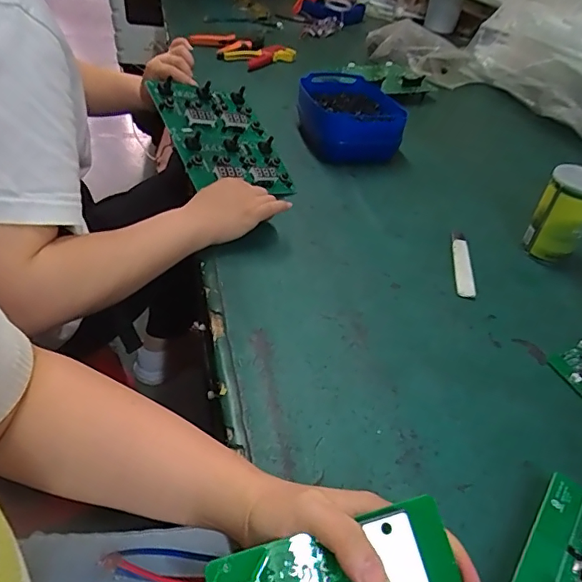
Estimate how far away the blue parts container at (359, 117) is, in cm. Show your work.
Opposite edges: (297, 116), (407, 116)
Physical size ≈ 19.3 cm
Size in pixels = 407 - 297 = 110 px
Focal length ≈ 490 px
Distance from the camera = focal length * physical size / size in pixels = 490 * 19.3 / 110 = 86.0 cm
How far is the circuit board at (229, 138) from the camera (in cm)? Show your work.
Opposite edges: (146, 82), (294, 191)
Physical size ≈ 26.3 cm
Size in pixels = sqrt((294 - 146)^2 + (191 - 82)^2) = 184 px
Distance from the camera = focal length * physical size / size in pixels = 490 * 26.3 / 184 = 70.0 cm
